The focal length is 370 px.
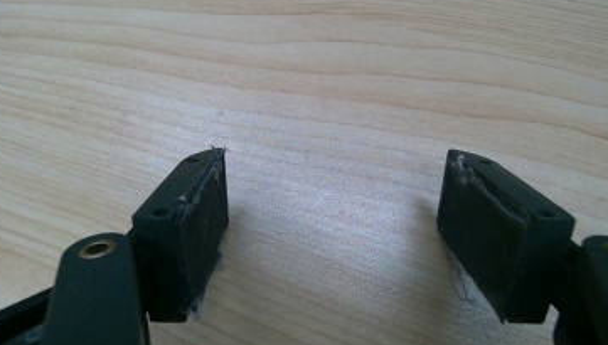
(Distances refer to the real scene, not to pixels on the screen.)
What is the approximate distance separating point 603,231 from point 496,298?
0.06 meters

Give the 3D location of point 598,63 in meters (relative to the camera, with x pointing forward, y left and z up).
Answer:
(0.135, -0.111, 0.041)

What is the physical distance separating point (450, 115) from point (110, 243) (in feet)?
0.35

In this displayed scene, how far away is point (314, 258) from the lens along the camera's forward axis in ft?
0.34

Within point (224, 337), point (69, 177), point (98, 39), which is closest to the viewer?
point (224, 337)

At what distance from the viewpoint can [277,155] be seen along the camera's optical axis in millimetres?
117

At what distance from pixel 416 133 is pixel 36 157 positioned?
12.4 centimetres

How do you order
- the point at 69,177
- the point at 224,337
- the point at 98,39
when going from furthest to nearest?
1. the point at 98,39
2. the point at 69,177
3. the point at 224,337

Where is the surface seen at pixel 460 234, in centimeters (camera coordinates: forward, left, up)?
(8.3, -3.6, -1.4)

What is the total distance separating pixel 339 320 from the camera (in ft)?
0.31

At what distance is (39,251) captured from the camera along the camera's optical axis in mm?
103

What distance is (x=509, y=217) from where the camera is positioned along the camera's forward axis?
0.06 m

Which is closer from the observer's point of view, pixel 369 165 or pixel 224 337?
pixel 224 337

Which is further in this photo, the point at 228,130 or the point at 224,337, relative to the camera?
the point at 228,130

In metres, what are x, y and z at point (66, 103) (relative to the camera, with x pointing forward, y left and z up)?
(0.126, 0.083, 0.024)

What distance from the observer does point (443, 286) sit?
0.10 meters

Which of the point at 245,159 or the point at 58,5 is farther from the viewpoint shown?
the point at 58,5

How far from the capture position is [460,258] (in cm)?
8.3

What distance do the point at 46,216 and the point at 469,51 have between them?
0.15 m

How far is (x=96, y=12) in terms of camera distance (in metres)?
0.15

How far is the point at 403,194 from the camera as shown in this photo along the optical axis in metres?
0.11

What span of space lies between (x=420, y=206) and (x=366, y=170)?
1.9 cm

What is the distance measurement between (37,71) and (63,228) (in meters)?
0.07
